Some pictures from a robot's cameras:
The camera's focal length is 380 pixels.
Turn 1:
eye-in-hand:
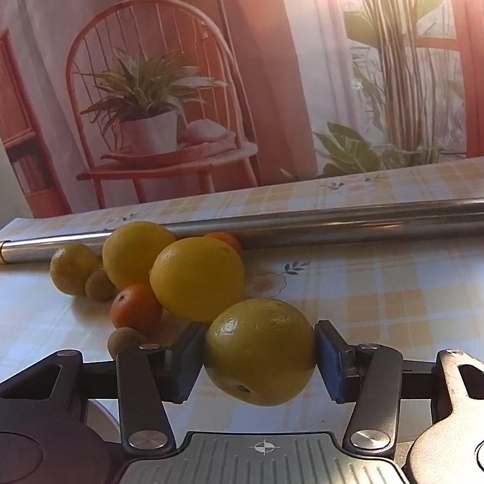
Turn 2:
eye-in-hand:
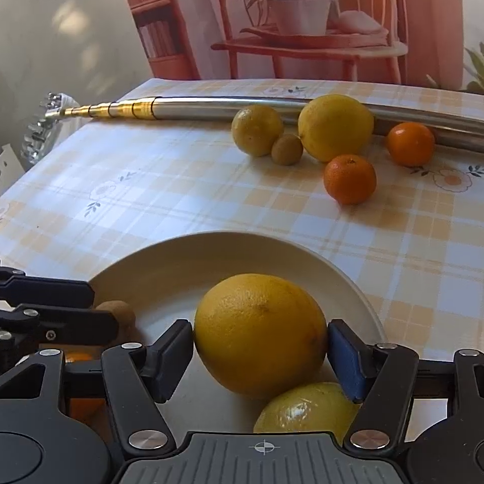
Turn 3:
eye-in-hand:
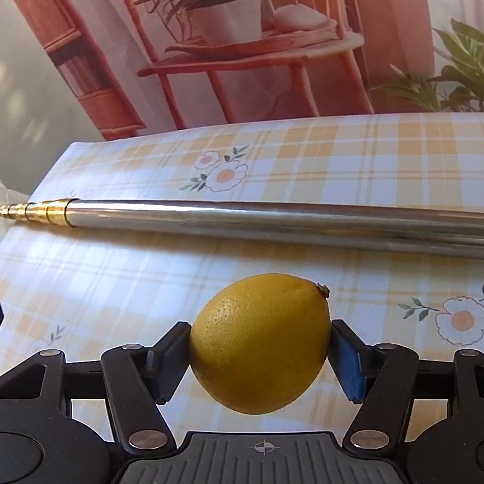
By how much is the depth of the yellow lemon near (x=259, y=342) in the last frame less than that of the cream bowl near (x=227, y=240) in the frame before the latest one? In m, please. 0.112 m
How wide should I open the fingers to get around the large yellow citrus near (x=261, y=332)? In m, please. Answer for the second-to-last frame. around 0.046 m
